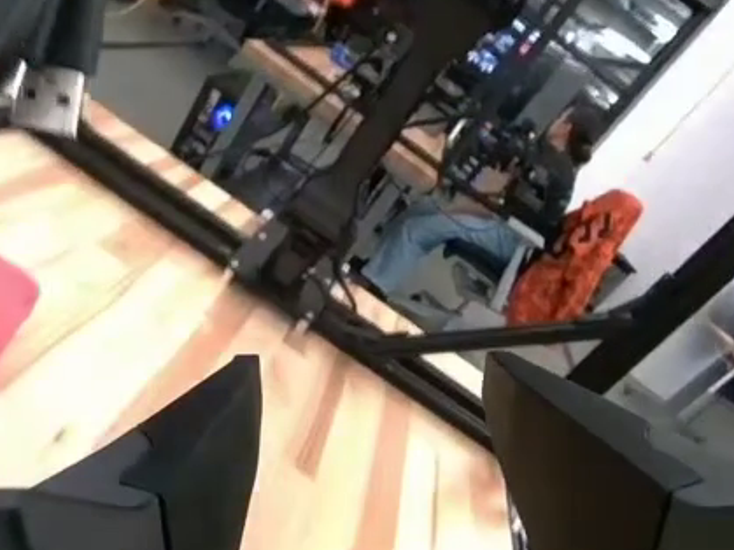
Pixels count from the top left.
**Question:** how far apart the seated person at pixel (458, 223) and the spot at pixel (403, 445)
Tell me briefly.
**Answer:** Around 2.0 m, point to point.

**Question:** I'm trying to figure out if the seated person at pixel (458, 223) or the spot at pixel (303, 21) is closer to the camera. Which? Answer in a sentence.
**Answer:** Pretty sure it's the seated person at pixel (458, 223).

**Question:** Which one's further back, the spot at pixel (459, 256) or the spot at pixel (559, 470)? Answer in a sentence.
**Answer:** The spot at pixel (459, 256) is more distant.

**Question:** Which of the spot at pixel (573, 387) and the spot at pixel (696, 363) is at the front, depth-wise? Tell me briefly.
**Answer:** Going with the spot at pixel (573, 387).

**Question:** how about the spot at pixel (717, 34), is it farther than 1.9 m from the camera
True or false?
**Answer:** True

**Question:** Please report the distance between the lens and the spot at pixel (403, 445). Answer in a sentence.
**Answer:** That's 0.6 m.

